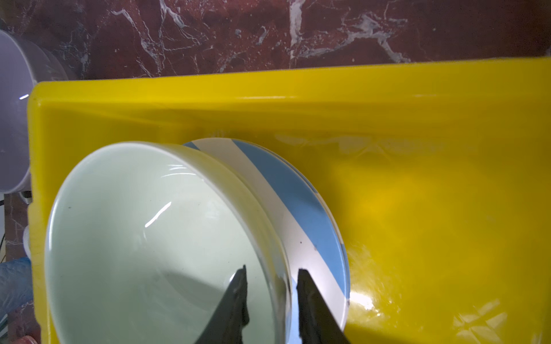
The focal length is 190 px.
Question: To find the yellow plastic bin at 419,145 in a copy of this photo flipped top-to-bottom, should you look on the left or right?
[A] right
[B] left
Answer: [A] right

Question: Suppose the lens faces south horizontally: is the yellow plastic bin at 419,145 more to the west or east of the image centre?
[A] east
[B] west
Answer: [B] west

